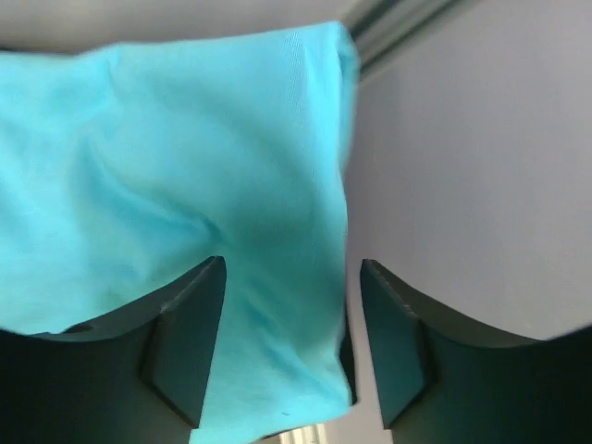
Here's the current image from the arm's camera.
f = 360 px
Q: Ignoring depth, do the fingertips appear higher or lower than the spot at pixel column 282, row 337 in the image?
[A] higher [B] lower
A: A
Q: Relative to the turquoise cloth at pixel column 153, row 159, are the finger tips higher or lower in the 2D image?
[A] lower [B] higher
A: A
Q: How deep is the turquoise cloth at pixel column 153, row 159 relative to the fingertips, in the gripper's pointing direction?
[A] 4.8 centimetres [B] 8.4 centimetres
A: A
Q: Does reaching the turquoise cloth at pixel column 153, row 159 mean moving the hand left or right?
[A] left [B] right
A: A
